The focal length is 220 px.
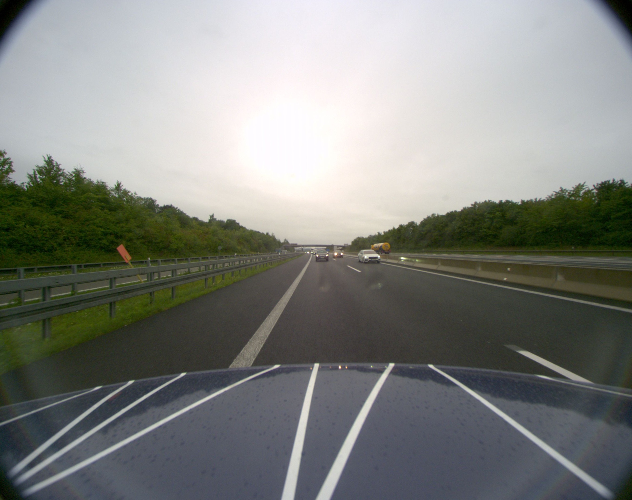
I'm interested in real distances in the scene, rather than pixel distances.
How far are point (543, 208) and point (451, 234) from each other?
68.3 ft

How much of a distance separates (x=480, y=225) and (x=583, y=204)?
17871 mm

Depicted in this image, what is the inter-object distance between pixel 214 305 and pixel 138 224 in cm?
2867

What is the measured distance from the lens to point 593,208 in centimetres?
3701

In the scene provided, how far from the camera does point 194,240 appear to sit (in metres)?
39.6

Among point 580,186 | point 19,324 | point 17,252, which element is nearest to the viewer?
point 19,324

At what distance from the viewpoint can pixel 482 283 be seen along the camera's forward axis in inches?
386

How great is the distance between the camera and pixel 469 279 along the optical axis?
10.7 meters

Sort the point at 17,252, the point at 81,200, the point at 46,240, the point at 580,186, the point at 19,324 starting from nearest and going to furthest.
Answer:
the point at 19,324
the point at 17,252
the point at 46,240
the point at 81,200
the point at 580,186

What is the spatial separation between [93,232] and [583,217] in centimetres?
6670

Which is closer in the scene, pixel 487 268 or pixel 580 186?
pixel 487 268

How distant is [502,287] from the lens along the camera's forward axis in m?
8.76

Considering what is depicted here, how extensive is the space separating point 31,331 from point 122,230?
89.4ft

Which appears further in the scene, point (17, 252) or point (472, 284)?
point (17, 252)

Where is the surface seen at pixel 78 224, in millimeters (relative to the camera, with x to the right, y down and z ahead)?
(-21802, -2494, 20257)

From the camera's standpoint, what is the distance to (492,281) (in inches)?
382

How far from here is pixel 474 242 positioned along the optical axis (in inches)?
2198

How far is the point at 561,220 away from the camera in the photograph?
125ft

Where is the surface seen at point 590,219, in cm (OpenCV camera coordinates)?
(4394, -533, 3569)

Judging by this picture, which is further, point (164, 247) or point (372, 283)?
point (164, 247)

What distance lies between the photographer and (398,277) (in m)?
12.4

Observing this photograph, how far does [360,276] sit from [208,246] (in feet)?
133

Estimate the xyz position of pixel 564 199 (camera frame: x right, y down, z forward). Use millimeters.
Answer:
(42871, -9141, 38508)
